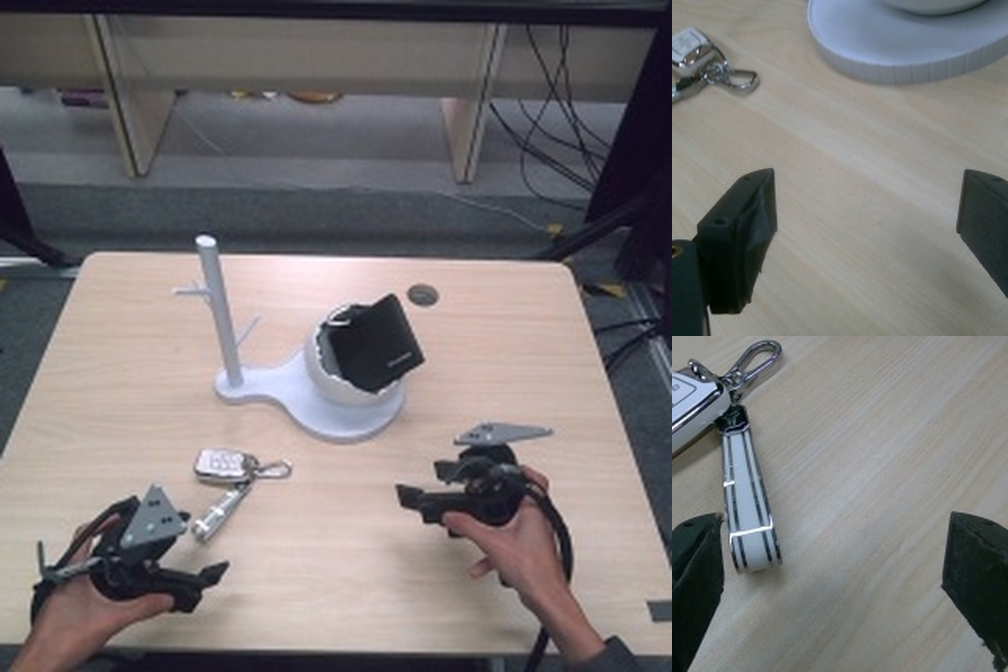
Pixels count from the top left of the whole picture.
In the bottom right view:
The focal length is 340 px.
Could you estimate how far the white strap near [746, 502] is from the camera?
Maybe 13.2 cm.
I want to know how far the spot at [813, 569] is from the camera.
Close to 14.1 cm.
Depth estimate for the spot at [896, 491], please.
Somewhere near 16.2 cm.
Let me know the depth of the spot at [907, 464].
It's roughly 17.0 cm from the lens.
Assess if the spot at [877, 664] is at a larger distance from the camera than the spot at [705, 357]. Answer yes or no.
No.
